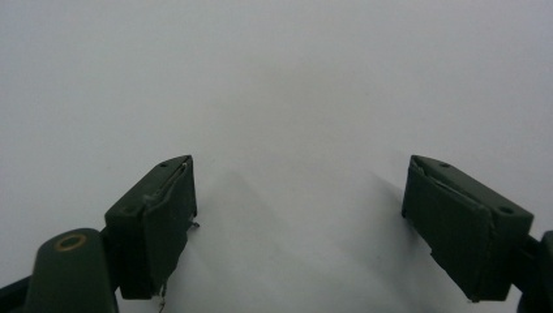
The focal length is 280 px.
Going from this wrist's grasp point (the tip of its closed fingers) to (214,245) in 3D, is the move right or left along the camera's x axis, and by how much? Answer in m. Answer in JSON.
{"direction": "left", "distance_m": 0.030}

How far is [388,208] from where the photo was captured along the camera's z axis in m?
0.106

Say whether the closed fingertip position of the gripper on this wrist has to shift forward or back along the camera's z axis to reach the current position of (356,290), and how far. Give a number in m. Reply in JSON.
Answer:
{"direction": "back", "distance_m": 0.019}

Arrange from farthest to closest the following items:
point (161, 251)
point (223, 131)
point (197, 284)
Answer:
point (223, 131)
point (197, 284)
point (161, 251)

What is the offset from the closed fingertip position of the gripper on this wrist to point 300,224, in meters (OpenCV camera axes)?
(0.000, 0.018, -0.009)

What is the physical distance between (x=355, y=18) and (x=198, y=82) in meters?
0.095

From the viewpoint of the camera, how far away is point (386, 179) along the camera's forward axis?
0.111 meters

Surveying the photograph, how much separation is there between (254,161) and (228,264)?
4.0 cm

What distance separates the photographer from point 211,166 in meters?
0.114

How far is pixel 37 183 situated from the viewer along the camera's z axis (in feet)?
0.365

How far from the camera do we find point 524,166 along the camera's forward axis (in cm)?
11.4

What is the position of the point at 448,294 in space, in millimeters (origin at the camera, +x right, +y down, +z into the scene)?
(57, 46, 93)

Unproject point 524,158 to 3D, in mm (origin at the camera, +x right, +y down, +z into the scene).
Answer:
(102, 1, 115)

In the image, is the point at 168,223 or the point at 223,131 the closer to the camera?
the point at 168,223

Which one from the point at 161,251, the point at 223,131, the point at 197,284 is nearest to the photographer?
the point at 161,251

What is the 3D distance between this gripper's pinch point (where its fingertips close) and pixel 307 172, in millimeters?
4

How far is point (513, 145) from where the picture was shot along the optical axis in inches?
4.65

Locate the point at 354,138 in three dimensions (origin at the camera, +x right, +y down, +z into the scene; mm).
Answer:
(33, -7, 120)

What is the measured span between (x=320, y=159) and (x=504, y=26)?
0.135 metres

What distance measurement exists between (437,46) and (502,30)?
4.0 centimetres

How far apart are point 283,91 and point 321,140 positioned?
1.20 inches

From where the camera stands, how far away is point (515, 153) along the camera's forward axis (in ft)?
0.382

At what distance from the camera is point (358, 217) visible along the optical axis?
104 mm

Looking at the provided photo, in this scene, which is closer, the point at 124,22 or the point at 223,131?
the point at 223,131

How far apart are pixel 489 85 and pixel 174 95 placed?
14.9cm

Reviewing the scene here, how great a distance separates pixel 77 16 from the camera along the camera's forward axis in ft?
0.528

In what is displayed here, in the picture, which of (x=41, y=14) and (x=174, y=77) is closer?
(x=174, y=77)
